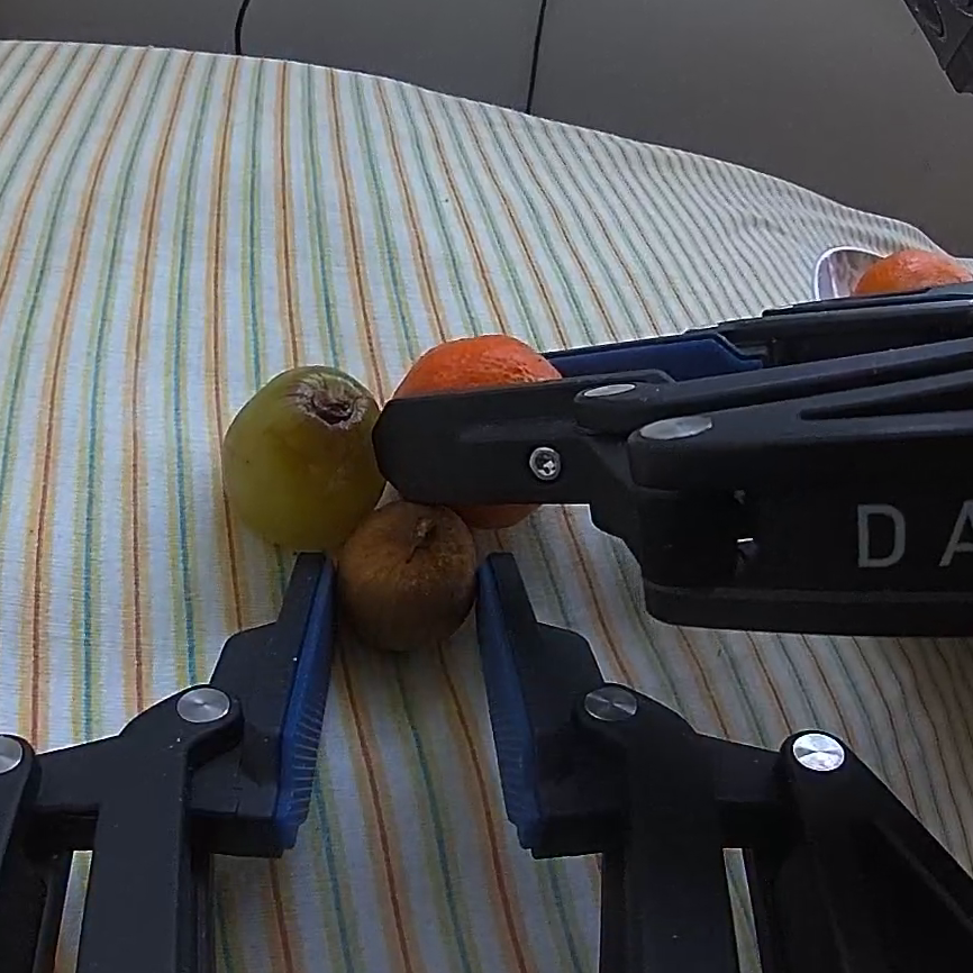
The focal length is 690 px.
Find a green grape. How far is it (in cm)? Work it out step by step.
Location: (298, 463)
Edges: (302, 367), (302, 548)
Apparent size = 548 − 367 = 181 px
Actual size ≈ 3.2 cm
Depth = focal length × actual size / apparent size = 690 × 3.2 / 181 = 12.2 cm
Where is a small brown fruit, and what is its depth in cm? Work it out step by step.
Location: (410, 560)
Edges: (406, 501), (406, 651)
Apparent size = 651 − 501 = 150 px
Actual size ≈ 2.6 cm
Depth = focal length × actual size / apparent size = 690 × 2.6 / 150 = 12.0 cm
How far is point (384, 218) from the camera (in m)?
0.20
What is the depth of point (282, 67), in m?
0.24
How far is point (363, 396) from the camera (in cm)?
12.4
